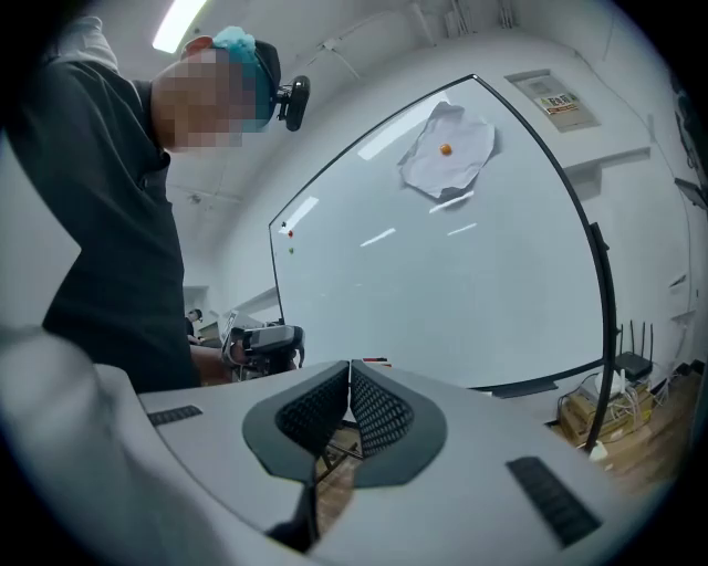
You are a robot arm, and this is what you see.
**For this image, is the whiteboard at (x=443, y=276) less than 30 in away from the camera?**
Yes

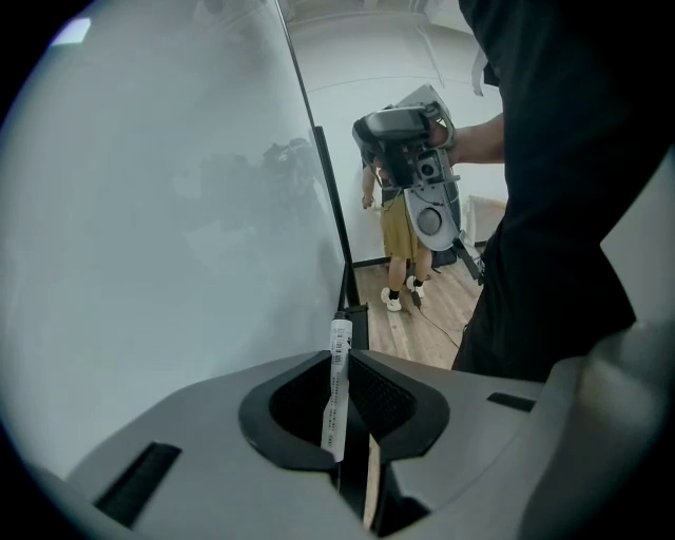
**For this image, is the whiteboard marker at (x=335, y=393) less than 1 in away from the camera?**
No

